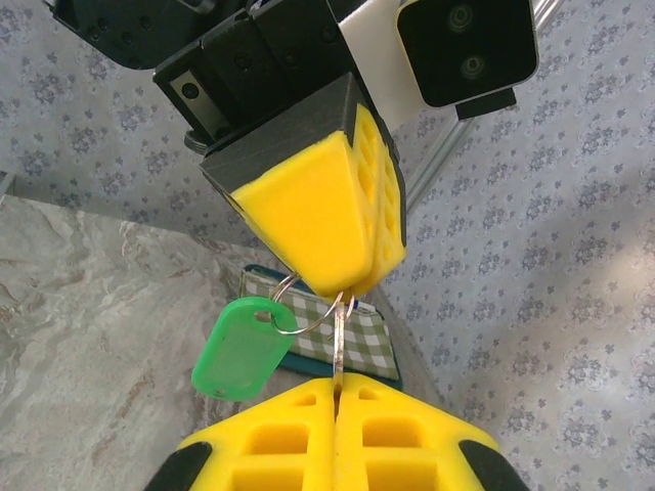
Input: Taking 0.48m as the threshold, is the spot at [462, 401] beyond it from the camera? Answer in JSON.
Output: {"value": true}
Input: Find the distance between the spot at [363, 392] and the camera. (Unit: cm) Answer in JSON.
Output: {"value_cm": 8.2}
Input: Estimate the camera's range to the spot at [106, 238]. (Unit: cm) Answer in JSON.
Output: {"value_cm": 63.7}
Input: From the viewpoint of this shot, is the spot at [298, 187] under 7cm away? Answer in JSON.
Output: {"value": false}
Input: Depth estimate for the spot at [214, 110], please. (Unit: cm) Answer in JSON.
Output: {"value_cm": 15.0}
